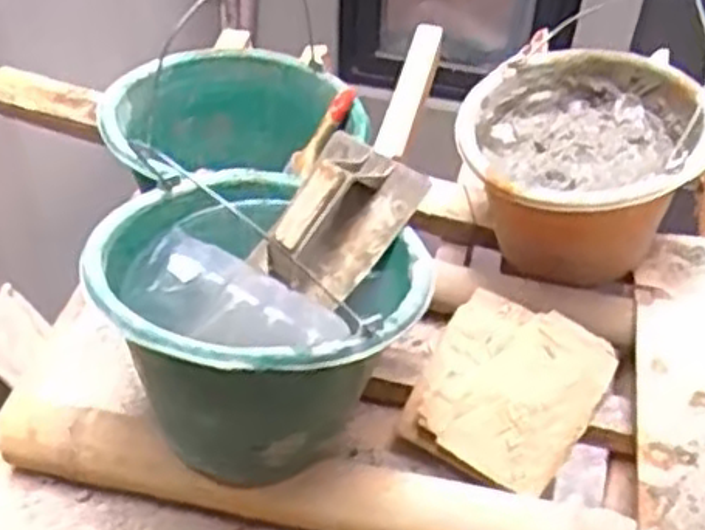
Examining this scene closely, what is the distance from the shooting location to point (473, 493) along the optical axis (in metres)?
0.785

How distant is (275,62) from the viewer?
3.329 ft

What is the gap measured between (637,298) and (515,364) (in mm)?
157

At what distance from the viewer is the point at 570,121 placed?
0.979 meters

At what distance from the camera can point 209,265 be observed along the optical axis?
0.723 metres

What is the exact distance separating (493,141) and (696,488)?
386 mm

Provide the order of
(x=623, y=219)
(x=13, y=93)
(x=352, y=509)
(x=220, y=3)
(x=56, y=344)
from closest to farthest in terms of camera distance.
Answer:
(x=352, y=509)
(x=623, y=219)
(x=56, y=344)
(x=13, y=93)
(x=220, y=3)

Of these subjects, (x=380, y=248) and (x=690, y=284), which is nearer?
(x=380, y=248)

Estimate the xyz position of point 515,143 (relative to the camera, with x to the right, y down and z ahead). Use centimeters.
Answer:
(16.9, -12.6, 97.1)

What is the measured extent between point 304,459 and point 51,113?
60.3 centimetres

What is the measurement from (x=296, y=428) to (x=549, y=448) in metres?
0.239

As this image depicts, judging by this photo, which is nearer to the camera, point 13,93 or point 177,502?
point 177,502

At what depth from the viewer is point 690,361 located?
0.882 metres

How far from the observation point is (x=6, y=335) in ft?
5.469

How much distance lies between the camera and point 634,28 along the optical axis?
216.2 centimetres

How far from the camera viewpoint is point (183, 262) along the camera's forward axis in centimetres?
70.9

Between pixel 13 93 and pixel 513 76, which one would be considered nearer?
pixel 513 76

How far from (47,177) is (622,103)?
0.930m

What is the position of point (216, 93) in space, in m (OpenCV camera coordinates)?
(-0.153, -0.192, 1.042)

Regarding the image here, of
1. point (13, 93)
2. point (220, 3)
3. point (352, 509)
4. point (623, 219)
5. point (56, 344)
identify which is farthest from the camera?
point (220, 3)

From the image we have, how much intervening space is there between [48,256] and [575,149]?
40.14 inches

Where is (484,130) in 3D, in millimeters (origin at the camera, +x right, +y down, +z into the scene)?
(135, -138, 962)

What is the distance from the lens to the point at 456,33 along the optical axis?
231.5 centimetres
